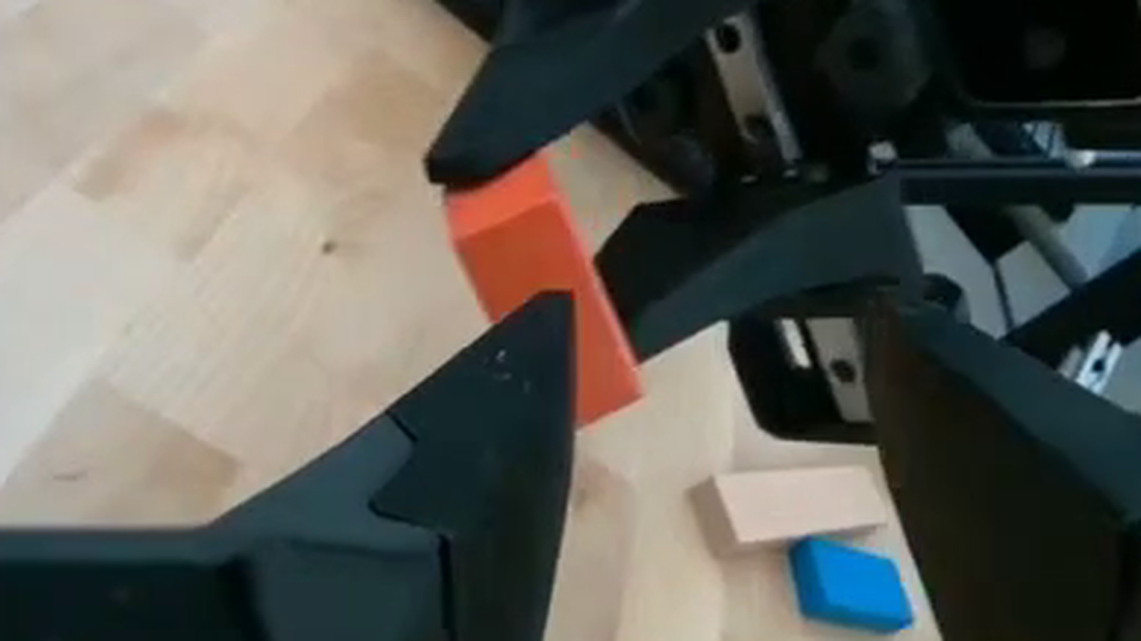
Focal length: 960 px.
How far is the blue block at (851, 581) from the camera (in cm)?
41.7
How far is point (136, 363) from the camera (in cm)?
27.5
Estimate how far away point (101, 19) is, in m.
0.34
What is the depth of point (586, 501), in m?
0.36
